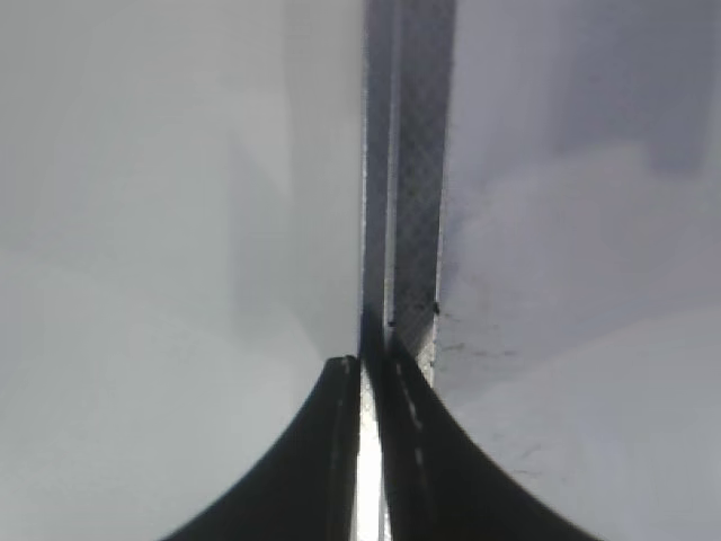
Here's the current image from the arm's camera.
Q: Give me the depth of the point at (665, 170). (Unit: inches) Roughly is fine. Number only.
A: 4
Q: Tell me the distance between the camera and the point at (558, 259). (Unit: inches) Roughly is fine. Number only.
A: 4
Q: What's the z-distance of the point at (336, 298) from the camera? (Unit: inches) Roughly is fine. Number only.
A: 5
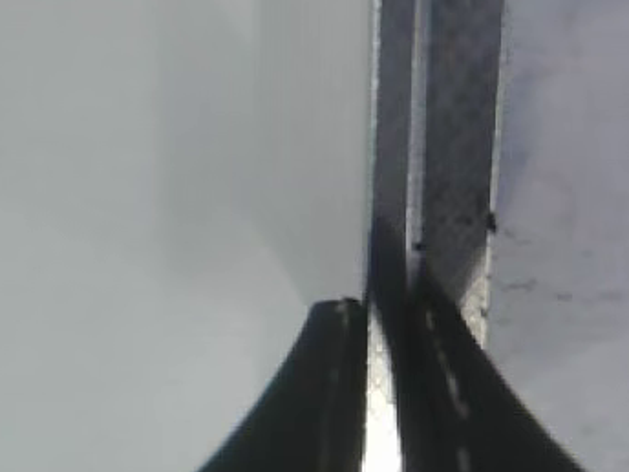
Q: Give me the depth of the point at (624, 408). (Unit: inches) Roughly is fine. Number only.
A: 5
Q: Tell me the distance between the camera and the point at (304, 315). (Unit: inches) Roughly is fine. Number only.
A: 5
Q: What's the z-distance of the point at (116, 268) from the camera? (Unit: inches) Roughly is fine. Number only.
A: 5
